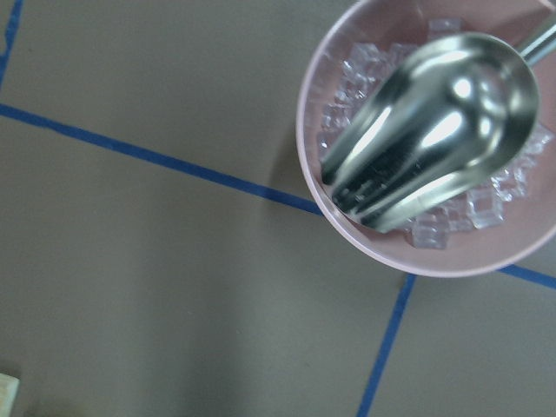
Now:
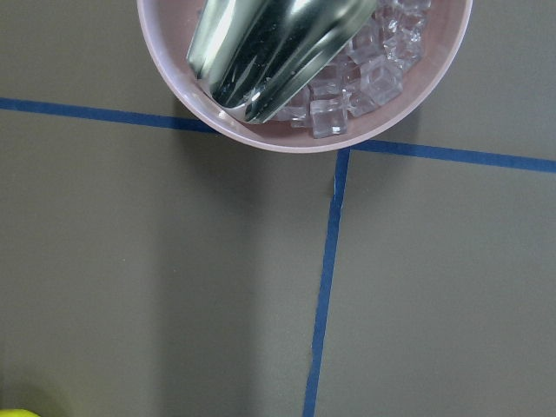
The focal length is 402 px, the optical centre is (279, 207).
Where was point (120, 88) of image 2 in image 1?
[221, 150]
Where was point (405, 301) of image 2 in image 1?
[447, 395]
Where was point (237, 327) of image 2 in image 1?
[287, 394]
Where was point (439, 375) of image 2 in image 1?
out of view
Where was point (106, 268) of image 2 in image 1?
[172, 317]
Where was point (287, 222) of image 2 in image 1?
[355, 305]
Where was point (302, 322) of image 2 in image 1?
[350, 400]
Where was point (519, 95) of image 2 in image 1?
out of view
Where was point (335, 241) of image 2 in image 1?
[395, 331]
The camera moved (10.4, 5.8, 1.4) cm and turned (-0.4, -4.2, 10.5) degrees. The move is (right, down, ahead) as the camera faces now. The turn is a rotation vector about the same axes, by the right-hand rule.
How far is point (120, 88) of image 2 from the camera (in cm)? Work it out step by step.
Match in image 1: (221, 150)
Lens distortion: small
With the camera's turn undone = (221, 150) rotated by (0.4, 4.2, -10.5) degrees = (241, 156)
Parallax in x = 241 - 120 = 121 px
Pixels from centre = 241 - 279 = -38 px
Depth = (focal length * move right - pixels from centre * move ahead) / parallax = (402 * 10.4 - (-38) * 1.4) / 121 = (4180.8 - (-53.2)) / 121 = 4234 / 121 = 35.0 cm
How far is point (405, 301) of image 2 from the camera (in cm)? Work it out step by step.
Match in image 1: (447, 395)
Lens distortion: small
With the camera's turn undone = (447, 395) rotated by (0.4, 4.2, -10.5) degrees = (515, 361)
Parallax in x = 515 - 405 = 110 px
Pixels from centre = 515 - 279 = 236 px
Depth = (focal length * move right - pixels from centre * move ahead) / parallax = (402 * 10.4 - 236 * 1.4) / 110 = (4180.8 - 330.4) / 110 = 3850.4 / 110 = 35.0 cm
